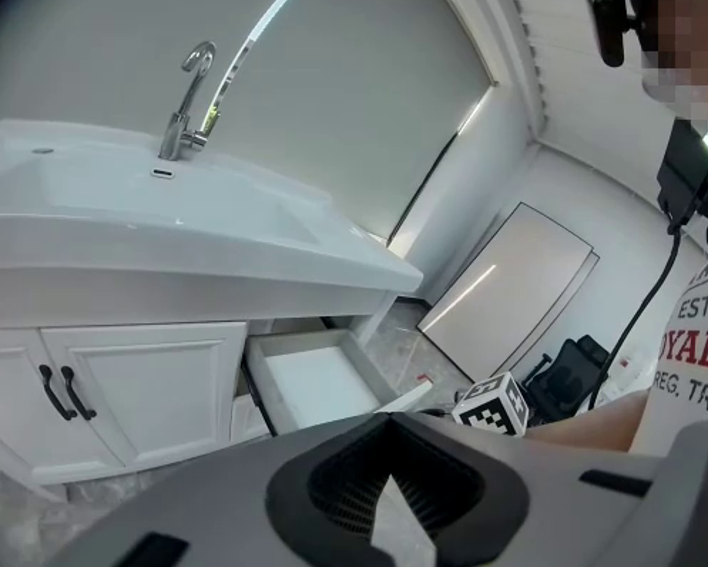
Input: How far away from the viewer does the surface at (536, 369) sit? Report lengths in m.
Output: 1.26 m.
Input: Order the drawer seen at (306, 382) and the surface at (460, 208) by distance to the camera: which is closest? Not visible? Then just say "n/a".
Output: The drawer seen at (306, 382).
